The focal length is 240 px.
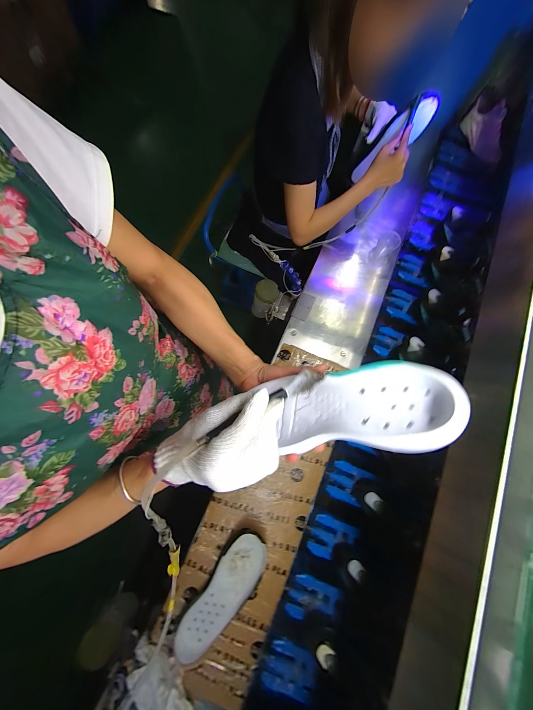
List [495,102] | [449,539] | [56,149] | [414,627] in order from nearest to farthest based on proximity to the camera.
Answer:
[56,149], [414,627], [449,539], [495,102]

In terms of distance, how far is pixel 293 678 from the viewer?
503 millimetres

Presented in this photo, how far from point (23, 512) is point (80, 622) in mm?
724

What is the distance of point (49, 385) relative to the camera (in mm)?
176

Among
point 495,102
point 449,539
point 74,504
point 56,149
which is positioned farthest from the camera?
point 495,102

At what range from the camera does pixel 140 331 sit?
25.2 cm

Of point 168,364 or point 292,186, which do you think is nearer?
point 168,364

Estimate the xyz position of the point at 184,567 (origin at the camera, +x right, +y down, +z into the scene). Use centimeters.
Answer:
(-18.4, 47.7, 53.1)

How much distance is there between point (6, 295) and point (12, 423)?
0.285 feet

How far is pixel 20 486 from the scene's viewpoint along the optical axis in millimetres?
185

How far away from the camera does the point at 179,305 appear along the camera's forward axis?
1.168 feet

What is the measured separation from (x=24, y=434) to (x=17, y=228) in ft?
0.46

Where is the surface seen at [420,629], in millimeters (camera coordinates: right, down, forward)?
(303, 542, 466)

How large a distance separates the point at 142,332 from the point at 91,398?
8.3 cm

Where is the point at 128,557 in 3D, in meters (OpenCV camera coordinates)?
(-0.414, 0.609, 0.712)

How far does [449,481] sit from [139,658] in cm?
77.9

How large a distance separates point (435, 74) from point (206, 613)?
70.86 inches

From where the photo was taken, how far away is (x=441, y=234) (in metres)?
0.80

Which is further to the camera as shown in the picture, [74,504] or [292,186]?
[292,186]

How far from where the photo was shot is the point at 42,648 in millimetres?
564

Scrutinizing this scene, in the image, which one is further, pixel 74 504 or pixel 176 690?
pixel 176 690

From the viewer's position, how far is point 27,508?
0.650ft

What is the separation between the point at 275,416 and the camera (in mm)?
258
